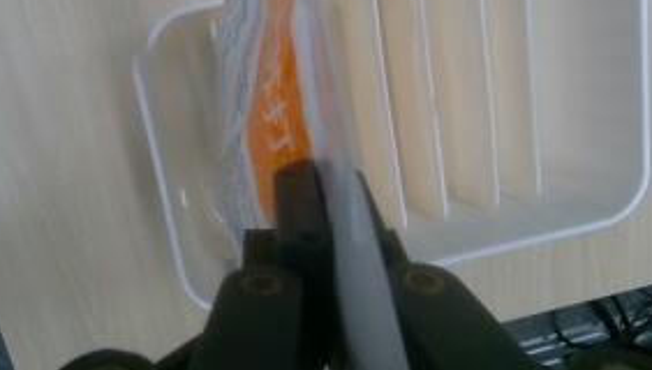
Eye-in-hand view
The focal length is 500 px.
In this picture, how far from the camera is the surface at <519, 68>? Roughly is fine. Reply in plain English.
It's roughly 0.27 m from the lens.
Estimate the camera's range to the tray located at <528, 63>. Roughly is fine. Reply in plain English.
0.27 m, roughly.
farther from camera: the surface at <609, 287> or the surface at <435, 24>? Reply in plain English.
That would be the surface at <609, 287>.
Tell me how far it is between the surface at <79, 70> and the tray located at <528, 63>. Roughly is fine. Reply in plain English.
About 0.25 m.
depth of the surface at <435, 86>
Roughly is fine. Reply in plain English.
0.28 m.
Camera distance of the surface at <428, 79>? Roughly is fine. Reply in plain English.
0.27 m from the camera.
If I'm looking through this camera, how far away is the surface at <512, 121>? Roughly is fine. Reply in plain English.
The camera is 0.28 m from the surface at <512, 121>.
Checking: how far is the surface at <79, 70> from my camera right now? Roughly is fine. Reply in plain English.
About 0.28 m from the camera.
